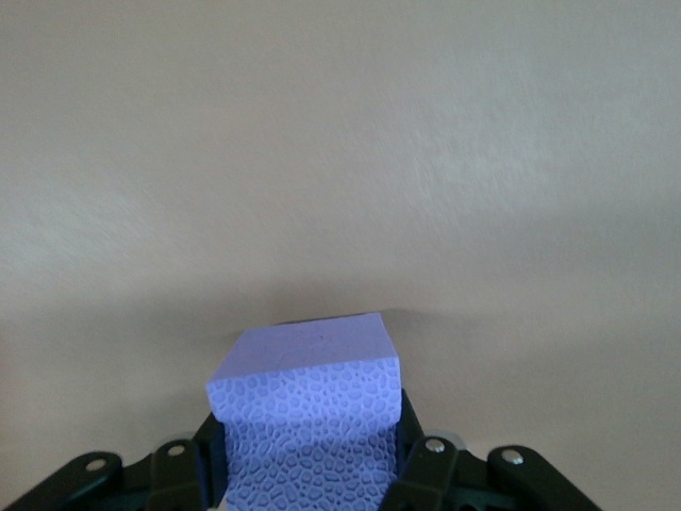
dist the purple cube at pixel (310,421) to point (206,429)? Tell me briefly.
~3.2 cm
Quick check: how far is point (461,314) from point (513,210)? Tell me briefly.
Roughly 5.5 cm in a straight line.
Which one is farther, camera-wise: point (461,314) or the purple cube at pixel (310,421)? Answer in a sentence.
Point (461,314) sits farther back.
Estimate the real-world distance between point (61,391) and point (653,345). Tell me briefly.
Approximately 28.9 cm.
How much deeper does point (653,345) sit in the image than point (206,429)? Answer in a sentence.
That's about 7.0 cm.
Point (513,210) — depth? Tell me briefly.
Roughly 19.4 cm from the viewpoint.
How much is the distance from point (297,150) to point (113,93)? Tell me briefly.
9.0 cm or so.
